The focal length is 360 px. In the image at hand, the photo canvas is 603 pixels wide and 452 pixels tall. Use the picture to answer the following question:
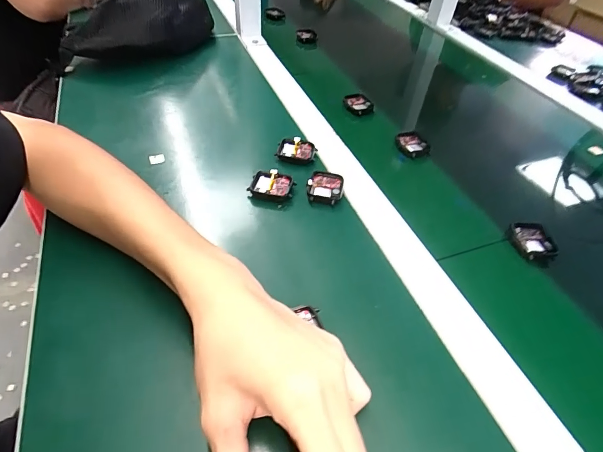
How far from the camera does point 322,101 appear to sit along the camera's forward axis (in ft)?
3.227

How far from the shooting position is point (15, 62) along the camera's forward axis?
2.764 ft

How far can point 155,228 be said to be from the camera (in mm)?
270

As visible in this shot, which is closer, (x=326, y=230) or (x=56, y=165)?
(x=56, y=165)

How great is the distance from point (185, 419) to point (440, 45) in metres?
0.869

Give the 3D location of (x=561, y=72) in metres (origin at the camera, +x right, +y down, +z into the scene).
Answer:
(0.470, -0.277, 0.655)

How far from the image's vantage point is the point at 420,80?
0.881 m

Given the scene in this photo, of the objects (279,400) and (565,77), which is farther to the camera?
(565,77)

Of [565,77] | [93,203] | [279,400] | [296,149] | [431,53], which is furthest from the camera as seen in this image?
[431,53]

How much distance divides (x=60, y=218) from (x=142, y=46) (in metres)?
0.322

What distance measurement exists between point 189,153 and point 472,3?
2.474 ft

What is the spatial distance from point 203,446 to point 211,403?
0.165ft

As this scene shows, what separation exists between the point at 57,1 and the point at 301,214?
72.1 centimetres

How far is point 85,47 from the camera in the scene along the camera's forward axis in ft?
1.784

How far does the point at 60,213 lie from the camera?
32.3cm

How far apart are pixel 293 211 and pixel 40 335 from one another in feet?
0.787

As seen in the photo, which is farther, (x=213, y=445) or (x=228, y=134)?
(x=228, y=134)

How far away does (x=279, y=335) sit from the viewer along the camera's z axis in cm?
22.1

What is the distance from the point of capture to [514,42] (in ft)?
2.559

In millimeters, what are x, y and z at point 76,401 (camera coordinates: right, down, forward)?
(-153, 120, 247)

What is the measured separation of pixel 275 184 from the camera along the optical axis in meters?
0.392

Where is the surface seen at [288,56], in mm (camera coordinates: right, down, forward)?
(-28, -361, 771)

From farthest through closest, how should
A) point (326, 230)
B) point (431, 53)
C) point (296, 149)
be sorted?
point (431, 53)
point (296, 149)
point (326, 230)
